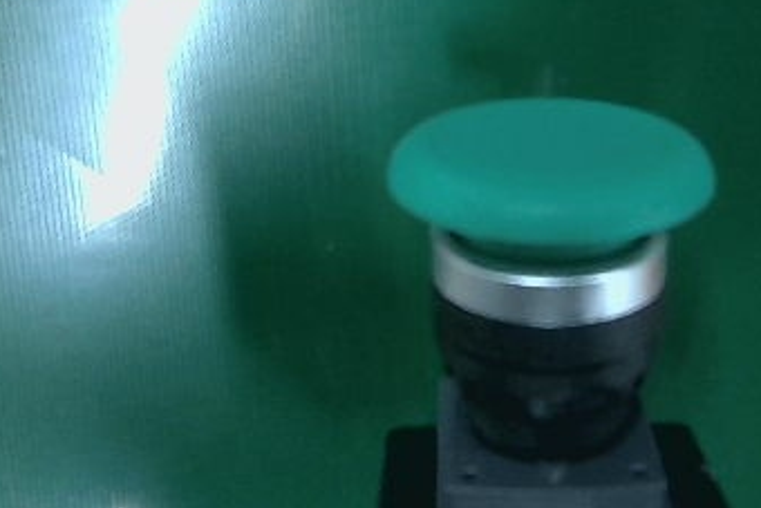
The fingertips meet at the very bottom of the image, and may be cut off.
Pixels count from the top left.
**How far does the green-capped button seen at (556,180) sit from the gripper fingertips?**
5.9 cm

